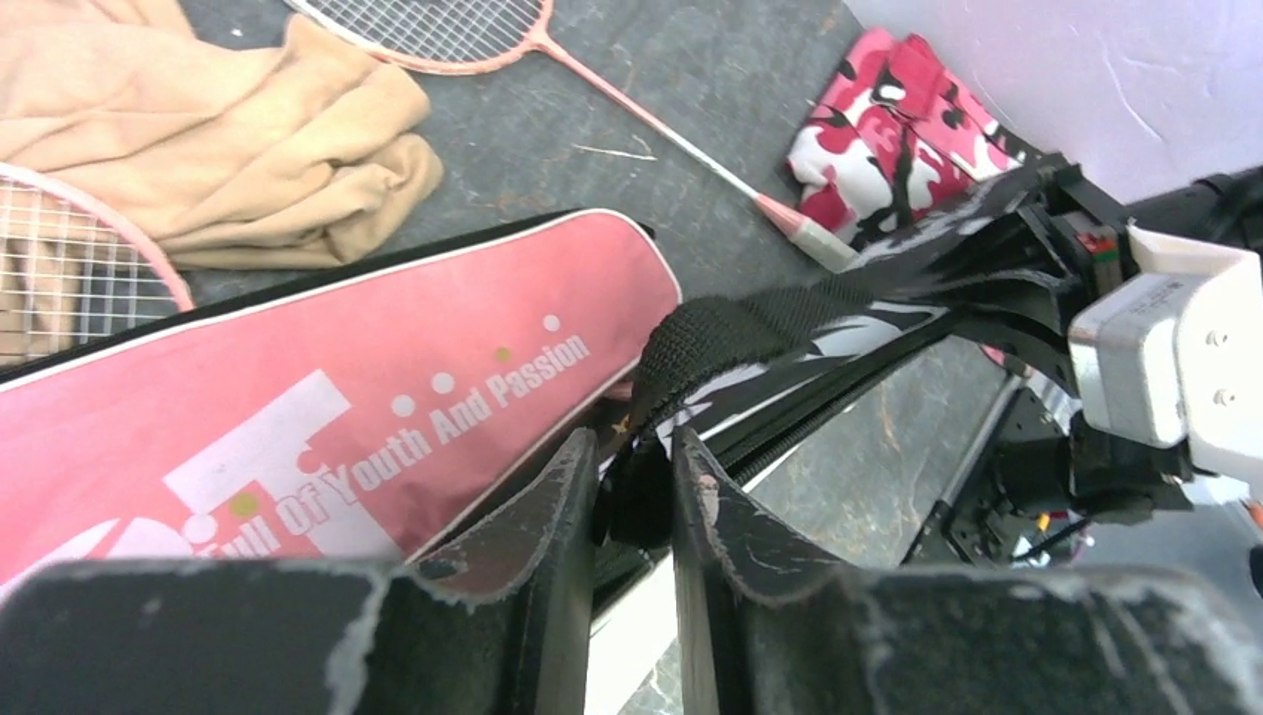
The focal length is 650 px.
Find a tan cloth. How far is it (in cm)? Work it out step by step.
Position in the image: (247, 149)
Opposite edges: (221, 48), (221, 267)
Size in pixels = 267 - 48 = 219 px
True size ≈ 12.0 cm
Depth = focal length × true size / size in pixels = 650 × 12.0 / 219 = 35.6 cm
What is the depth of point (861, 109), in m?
0.61
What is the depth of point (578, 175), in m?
0.47
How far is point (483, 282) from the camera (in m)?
0.38
